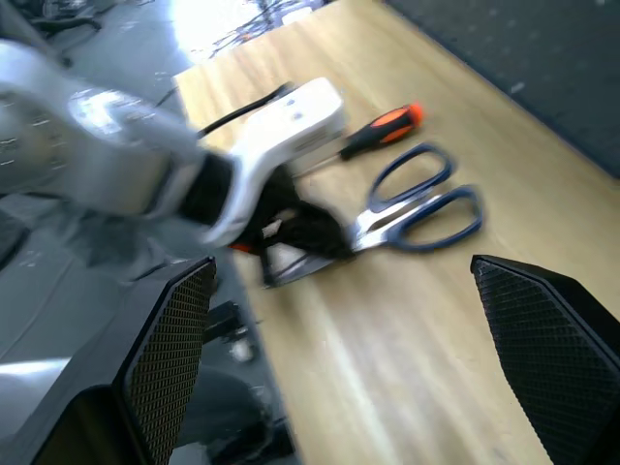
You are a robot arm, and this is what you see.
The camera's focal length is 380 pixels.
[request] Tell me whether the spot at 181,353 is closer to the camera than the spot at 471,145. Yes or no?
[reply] yes
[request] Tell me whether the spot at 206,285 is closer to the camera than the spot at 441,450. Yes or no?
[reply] yes
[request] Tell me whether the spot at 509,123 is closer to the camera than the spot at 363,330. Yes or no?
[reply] no
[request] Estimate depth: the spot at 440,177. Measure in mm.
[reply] 312mm
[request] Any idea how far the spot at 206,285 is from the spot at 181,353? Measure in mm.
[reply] 20mm
